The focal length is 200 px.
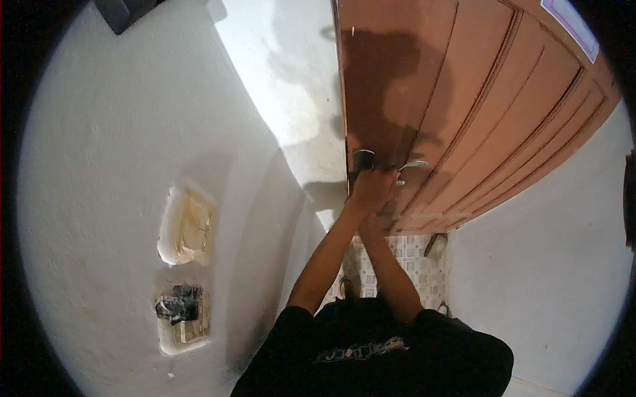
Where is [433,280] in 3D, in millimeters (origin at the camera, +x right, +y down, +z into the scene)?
(757, 574, 1254)

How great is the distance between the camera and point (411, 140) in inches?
16.85

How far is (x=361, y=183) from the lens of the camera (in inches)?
18.39

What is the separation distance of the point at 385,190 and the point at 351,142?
0.443 feet

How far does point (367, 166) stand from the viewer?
0.523 metres

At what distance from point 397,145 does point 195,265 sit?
0.456m

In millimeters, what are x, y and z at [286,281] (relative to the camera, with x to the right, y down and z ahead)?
(-108, 206, 487)

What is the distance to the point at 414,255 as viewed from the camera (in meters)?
1.343

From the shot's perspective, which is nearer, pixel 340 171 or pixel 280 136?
pixel 280 136

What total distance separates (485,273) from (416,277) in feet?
1.882

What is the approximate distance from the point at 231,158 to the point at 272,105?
0.122 meters

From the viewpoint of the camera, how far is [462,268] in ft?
3.287

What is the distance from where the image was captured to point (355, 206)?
45.4 centimetres

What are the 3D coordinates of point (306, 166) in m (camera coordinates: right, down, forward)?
(-0.053, -0.084, 0.486)

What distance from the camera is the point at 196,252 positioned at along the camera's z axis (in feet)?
0.545

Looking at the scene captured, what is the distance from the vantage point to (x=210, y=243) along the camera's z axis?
19.3 cm

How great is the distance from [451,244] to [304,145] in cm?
126.8

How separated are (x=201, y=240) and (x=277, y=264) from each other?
0.275 metres

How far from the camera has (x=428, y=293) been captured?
1.228 m
